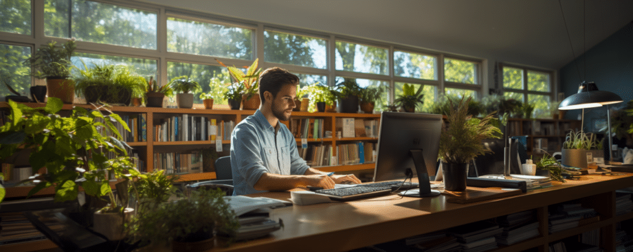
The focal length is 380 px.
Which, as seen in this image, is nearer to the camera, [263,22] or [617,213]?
[617,213]

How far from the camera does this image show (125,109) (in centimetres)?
309

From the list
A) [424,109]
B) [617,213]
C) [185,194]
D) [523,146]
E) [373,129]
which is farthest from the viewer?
[424,109]

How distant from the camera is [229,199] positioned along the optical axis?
105 cm

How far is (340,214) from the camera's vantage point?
1325 millimetres

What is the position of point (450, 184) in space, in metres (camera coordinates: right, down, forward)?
(0.67, 0.29, 1.88)

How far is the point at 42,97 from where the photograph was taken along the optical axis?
2941 millimetres

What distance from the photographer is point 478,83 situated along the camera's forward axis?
6.79 m

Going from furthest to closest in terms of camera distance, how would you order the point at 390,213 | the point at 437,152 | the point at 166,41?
the point at 166,41 > the point at 437,152 > the point at 390,213

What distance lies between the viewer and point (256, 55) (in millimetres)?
4570

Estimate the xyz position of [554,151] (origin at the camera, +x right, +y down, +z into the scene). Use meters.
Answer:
(4.41, 0.47, 6.96)

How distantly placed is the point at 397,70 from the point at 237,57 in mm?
2536

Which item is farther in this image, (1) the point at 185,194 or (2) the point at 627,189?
(2) the point at 627,189

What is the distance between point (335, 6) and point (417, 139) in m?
3.32

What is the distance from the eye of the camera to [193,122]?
3586 mm

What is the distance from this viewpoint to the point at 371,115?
469 centimetres

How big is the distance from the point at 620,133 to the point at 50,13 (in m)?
7.92

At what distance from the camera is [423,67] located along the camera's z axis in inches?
240

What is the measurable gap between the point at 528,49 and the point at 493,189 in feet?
20.6

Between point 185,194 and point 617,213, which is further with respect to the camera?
point 617,213

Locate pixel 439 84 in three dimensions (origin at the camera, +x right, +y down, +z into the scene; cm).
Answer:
(202, -68, 620)

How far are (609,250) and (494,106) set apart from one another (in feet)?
13.4

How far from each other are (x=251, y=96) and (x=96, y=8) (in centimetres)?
174
